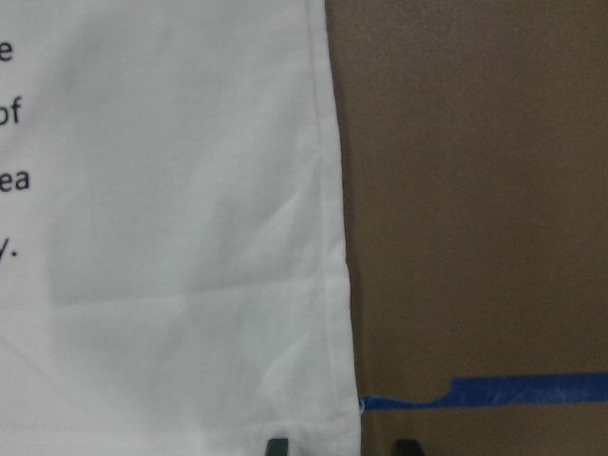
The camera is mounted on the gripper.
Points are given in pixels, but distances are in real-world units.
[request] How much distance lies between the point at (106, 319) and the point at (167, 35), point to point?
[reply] roughly 98 millimeters
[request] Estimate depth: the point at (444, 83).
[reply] roughly 147 millimeters
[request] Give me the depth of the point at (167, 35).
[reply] roughly 147 millimeters
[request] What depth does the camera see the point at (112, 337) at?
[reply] roughly 150 millimeters
